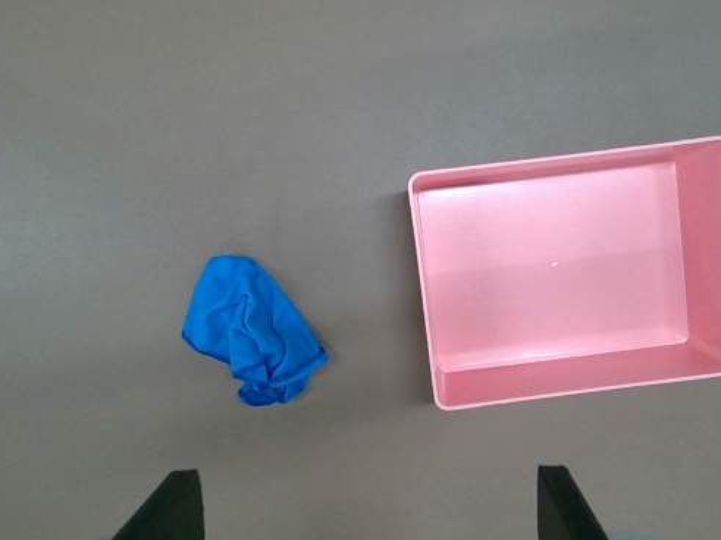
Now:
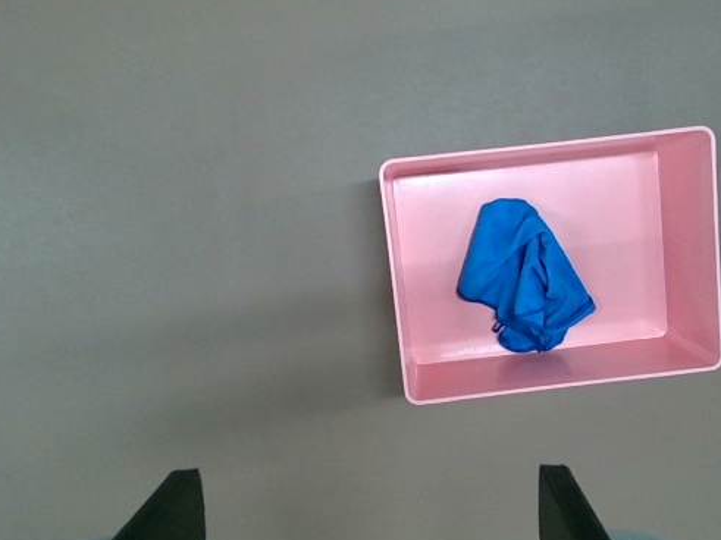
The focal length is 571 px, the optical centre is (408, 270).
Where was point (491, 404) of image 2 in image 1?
[516, 411]
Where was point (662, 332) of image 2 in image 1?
[684, 338]
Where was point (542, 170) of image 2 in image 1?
[563, 182]
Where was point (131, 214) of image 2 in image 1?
[166, 229]
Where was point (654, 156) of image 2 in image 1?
[672, 166]
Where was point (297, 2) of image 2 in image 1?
[325, 23]
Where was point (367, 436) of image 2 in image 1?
[395, 444]
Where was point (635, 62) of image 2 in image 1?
[652, 76]
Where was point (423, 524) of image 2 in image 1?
[450, 531]
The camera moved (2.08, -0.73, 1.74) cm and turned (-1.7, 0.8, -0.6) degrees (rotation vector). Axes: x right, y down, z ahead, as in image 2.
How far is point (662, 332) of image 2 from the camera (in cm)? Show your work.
Match in image 1: (684, 338)
Lens distortion: small
With the camera's turn undone = (684, 338) rotated by (1.7, -0.8, 0.6) degrees = (673, 323)
Shift in x = 673 - 662 = 11 px
Pixels from centre = 673 - 408 = 265 px
Depth = (focal length * move right - pixels from centre * move ahead) / shift = (571 * 2.08 - 265 * 1.74) / 11 = (1187.68 - 461.1) / 11 = 726.58 / 11 = 66.1 cm
